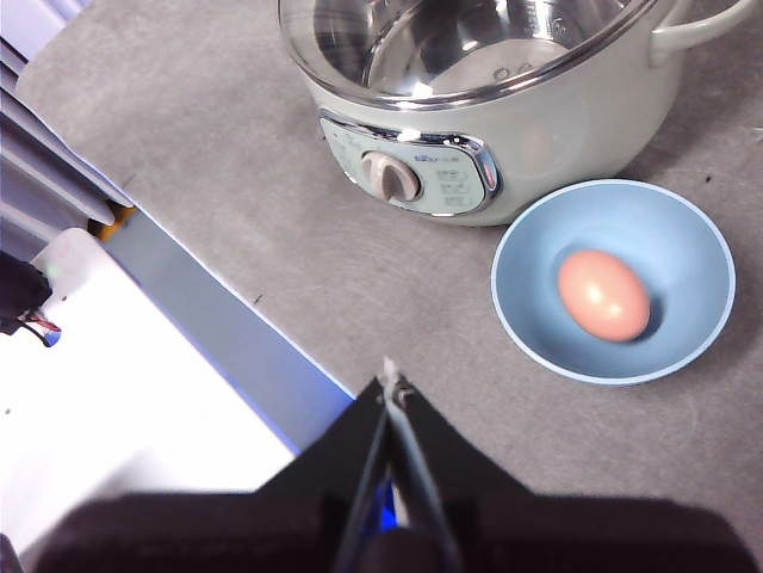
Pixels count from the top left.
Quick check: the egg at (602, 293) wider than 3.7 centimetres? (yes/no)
yes

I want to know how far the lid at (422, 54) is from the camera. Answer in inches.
17.2 inches

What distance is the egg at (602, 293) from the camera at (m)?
0.305 metres

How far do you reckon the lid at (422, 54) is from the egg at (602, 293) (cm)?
25.0 centimetres

